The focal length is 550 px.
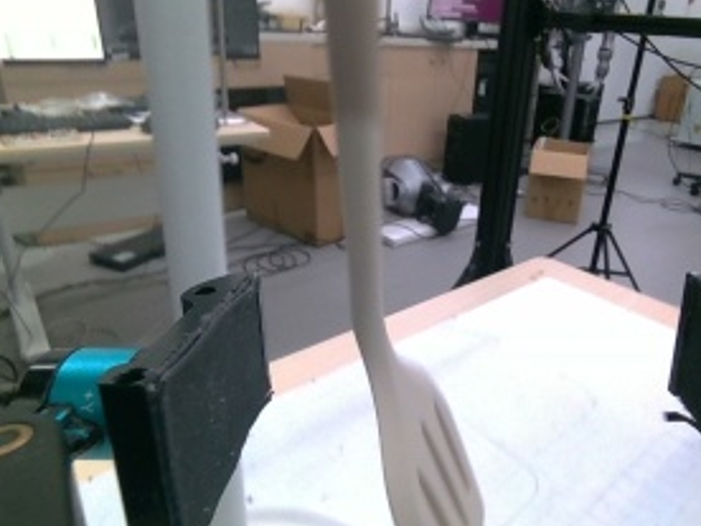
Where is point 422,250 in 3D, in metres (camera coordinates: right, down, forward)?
(0.320, -0.055, 2.377)

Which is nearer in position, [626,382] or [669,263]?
[626,382]

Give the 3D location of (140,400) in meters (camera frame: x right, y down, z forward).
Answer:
(-0.024, 0.016, 0.065)

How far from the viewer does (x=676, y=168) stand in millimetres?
3795

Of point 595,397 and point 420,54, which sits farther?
point 420,54

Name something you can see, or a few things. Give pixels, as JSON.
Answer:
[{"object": "spatula", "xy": [430, 478]}]

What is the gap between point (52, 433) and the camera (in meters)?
0.065

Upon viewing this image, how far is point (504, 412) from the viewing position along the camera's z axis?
486 mm

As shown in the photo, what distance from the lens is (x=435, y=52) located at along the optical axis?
10.340 feet

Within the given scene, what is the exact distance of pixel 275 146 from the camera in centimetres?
226.2

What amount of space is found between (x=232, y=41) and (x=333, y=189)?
0.725m

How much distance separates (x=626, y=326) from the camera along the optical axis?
0.629 meters

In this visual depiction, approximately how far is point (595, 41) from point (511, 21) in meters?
2.557

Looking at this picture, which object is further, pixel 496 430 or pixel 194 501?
pixel 496 430

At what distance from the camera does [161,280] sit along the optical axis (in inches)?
81.89

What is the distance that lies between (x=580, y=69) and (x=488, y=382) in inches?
130.67

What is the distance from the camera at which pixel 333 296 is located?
1978 mm

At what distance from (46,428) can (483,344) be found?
561 mm
